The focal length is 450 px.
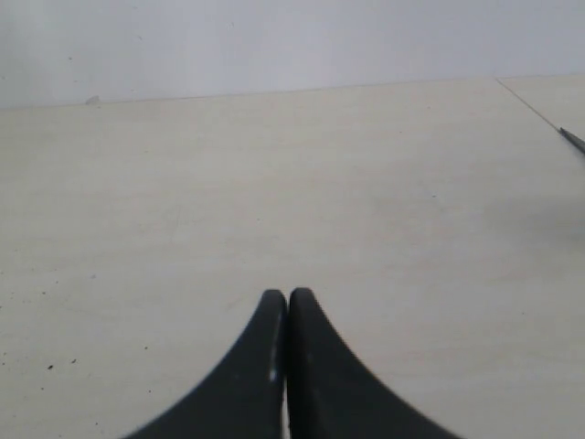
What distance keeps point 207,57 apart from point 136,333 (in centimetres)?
42.6

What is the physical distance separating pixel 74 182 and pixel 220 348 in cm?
28.8

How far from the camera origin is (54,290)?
35.5 cm

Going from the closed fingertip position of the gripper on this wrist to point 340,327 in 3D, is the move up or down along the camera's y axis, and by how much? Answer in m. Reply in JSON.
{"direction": "down", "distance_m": 0.055}

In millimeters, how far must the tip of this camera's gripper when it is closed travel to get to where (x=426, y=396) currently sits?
188

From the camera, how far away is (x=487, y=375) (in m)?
0.278

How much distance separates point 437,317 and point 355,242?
0.095 meters

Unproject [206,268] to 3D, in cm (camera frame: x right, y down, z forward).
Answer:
(-7.0, 5.4, 36.7)

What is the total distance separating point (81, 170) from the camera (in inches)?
19.95

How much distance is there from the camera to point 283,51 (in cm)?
62.4

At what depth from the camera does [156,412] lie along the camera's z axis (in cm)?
26.8

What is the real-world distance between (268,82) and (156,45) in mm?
158

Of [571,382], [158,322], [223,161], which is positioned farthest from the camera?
[223,161]

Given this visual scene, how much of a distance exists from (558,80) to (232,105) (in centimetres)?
46.7

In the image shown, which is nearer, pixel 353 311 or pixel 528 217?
pixel 353 311

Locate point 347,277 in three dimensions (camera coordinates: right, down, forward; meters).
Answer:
(0.044, 0.058, 0.350)

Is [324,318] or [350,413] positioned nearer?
[350,413]

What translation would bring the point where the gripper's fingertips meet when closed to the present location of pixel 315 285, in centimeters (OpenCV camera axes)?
(1.9, 3.2, 22.5)

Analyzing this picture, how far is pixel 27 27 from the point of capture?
59.4 cm

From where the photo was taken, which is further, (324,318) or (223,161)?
(223,161)

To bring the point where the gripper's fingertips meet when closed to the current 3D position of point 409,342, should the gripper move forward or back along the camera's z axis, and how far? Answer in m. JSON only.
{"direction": "forward", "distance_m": 0.179}

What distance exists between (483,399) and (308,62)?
49.1 centimetres

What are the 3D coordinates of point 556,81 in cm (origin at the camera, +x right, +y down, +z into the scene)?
(37.7, -17.2, 64.8)

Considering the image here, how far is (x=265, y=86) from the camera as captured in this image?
2.147 ft

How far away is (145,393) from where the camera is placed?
0.913ft

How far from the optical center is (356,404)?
6.8cm

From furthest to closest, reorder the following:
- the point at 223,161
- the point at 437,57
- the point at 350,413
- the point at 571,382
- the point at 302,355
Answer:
the point at 437,57 → the point at 223,161 → the point at 571,382 → the point at 302,355 → the point at 350,413
